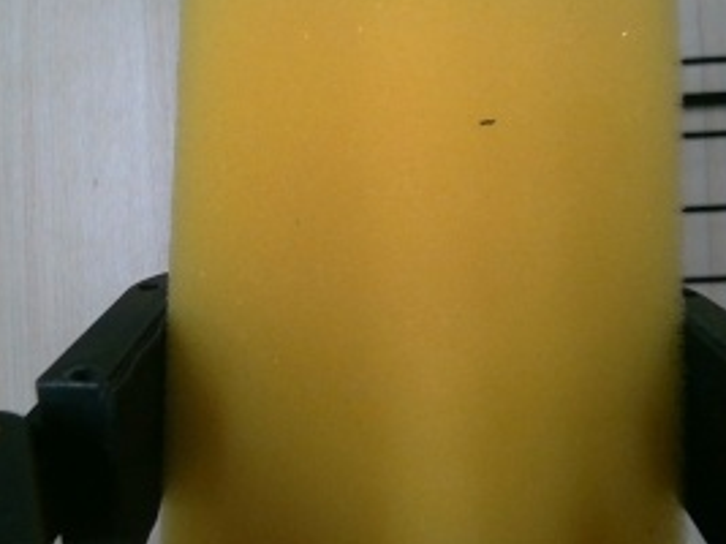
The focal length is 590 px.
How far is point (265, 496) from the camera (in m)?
0.08
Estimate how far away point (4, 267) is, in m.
0.18
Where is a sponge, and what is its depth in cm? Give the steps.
Pixel: (425, 273)
Edges: (172, 261), (678, 261)
Apparent size = 678 - 172 = 506 px
Physical size ≈ 6.9 cm
Distance = focal length × physical size / apparent size = 590 × 6.9 / 506 = 8.0 cm
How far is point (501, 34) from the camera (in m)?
0.08
